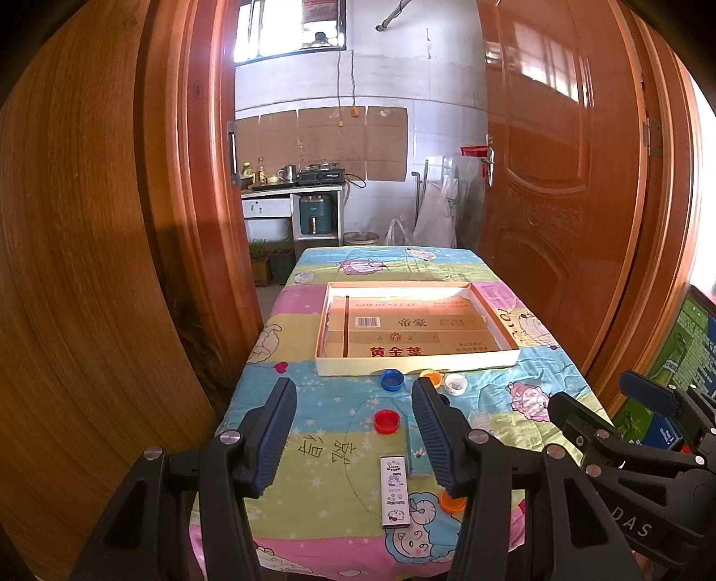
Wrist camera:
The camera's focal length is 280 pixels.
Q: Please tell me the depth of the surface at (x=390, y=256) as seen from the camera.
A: Maybe 0.762 metres.
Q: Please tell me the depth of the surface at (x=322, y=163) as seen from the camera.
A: Maybe 1.713 metres.
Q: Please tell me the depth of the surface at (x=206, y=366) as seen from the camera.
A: Maybe 0.307 metres.
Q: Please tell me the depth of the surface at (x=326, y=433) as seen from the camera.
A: Maybe 0.289 metres.
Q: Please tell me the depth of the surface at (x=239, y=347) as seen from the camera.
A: Maybe 0.390 metres.
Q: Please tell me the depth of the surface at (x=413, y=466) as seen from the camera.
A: Maybe 0.242 metres.
